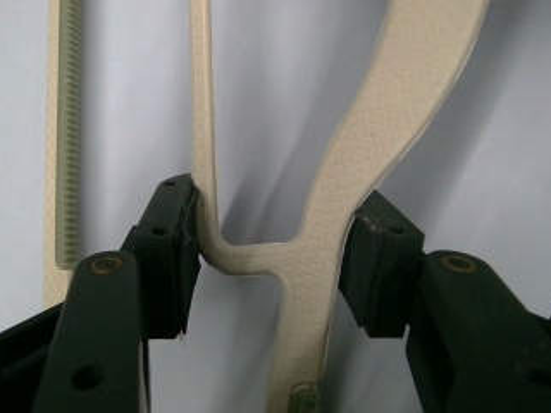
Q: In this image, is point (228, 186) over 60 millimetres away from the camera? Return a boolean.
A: true
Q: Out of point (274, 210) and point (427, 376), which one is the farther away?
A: point (274, 210)
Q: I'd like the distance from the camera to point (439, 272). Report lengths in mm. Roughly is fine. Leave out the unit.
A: 70
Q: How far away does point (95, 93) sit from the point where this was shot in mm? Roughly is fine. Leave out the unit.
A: 125
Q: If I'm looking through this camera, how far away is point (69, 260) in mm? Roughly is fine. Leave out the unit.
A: 106
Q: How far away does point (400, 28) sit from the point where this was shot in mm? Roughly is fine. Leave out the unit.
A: 69
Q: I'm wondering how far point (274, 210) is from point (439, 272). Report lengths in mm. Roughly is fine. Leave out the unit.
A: 56
